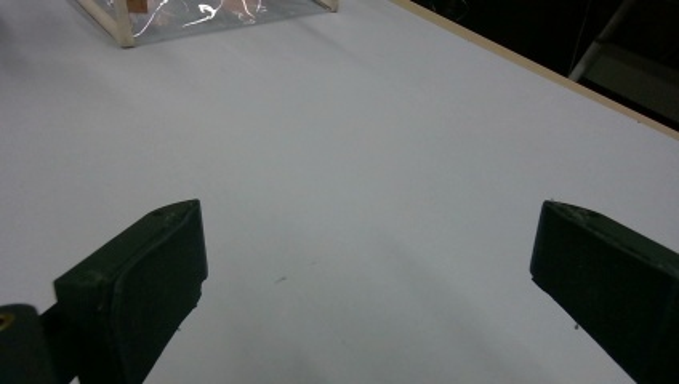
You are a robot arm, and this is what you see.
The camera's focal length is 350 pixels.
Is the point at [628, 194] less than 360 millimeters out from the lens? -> Yes.
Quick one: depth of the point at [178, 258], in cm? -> 7.4 centimeters.
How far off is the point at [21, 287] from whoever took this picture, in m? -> 0.149 meters.
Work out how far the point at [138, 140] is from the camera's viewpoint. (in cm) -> 22.2 centimeters.
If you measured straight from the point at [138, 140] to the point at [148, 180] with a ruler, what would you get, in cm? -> 3.8 centimeters.
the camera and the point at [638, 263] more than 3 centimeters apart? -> Yes.
